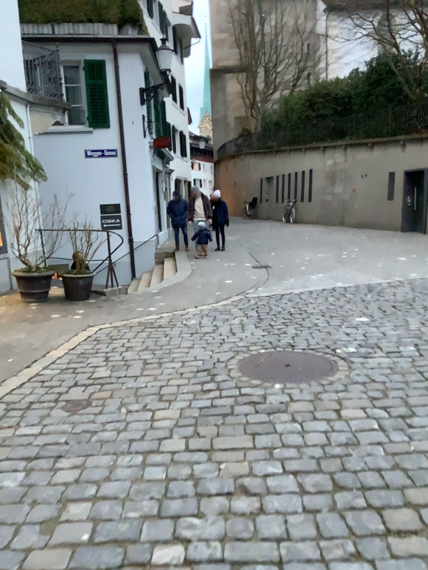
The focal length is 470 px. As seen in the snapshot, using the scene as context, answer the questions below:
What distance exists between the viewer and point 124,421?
2.82 metres

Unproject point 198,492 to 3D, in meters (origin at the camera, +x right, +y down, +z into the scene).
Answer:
(-0.07, 0.95, 2.09)

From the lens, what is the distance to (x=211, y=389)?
3236 mm

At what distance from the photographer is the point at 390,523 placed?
184 centimetres

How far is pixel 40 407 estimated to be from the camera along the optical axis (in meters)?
3.08

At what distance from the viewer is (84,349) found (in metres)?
4.34

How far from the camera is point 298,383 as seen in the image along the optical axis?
10.7 feet

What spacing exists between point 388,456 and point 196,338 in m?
2.49

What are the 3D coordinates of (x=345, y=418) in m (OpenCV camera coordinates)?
(0.76, 0.80, 2.69)

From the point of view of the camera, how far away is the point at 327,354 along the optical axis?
3.85 meters

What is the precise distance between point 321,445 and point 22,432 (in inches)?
66.8

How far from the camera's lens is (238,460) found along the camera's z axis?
2.32 metres

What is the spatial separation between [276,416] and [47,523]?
1.36 m

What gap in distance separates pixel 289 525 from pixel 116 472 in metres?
0.88

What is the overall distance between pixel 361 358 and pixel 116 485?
224cm

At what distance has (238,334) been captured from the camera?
15.1 ft

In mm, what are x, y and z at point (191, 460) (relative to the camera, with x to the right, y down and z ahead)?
(-106, 909, 2344)
